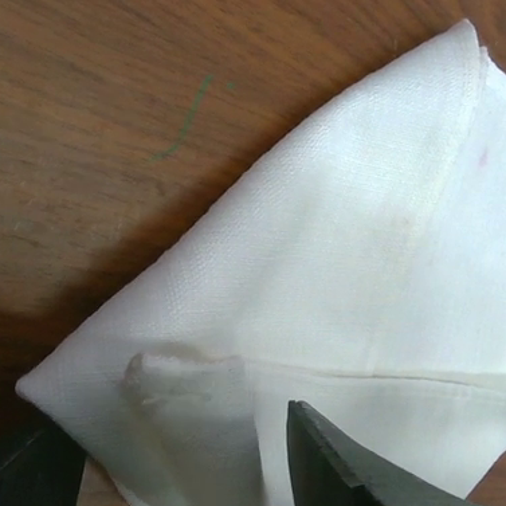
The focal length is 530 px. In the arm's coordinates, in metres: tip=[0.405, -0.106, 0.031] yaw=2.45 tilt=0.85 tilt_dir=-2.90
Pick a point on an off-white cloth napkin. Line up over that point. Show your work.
Off-white cloth napkin: at (371, 278)
Spot straight below the gripper: (185, 412)
Gap right in the image ≈ 0.095 m
Gap up in the image ≈ 0.032 m
Image right, in the arm's axes = (cos(yaw), sin(yaw)) = (cos(2.45), sin(2.45)) = (-0.770, 0.638)
Image up, in the arm's axes = (-sin(yaw), cos(yaw)) = (-0.638, -0.770)
Move = gap right × image right + gap up × image up = 0.095 × (-0.770, 0.638) + 0.032 × (-0.638, -0.770) = (-0.094, 0.036) m
Target = tip + move = (0.405, -0.106) + (-0.094, 0.036) = (0.311, -0.070) m
Length of the move = √((-0.094)² + 0.036²) = 0.101 m
Lined up before the move (within 0.02 m)? 0.101 ≥ 0.02, so no
